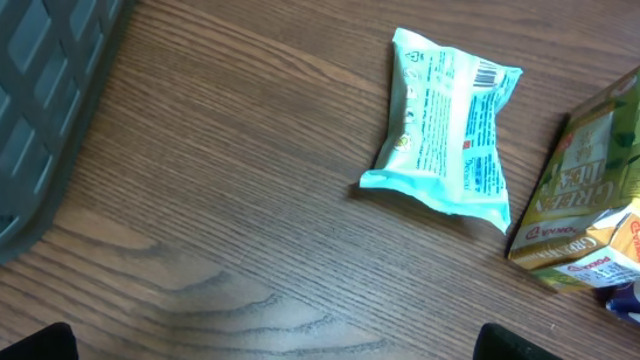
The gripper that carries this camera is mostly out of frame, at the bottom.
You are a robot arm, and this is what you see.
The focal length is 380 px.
Which is closer to the hand's fingertips, the teal packet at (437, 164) or the large grey plastic basket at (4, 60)?
Go with the large grey plastic basket.

Along the direction of approach, how far does the barcode lie ahead of the tips?
Estimated 7.2 in.

Which way should the end effector shift to line up with the barcode, left or right?
right

From the wrist camera's point of view, how high or low is the barcode relative to the gripper's aim?
The barcode is 1.8 in up.

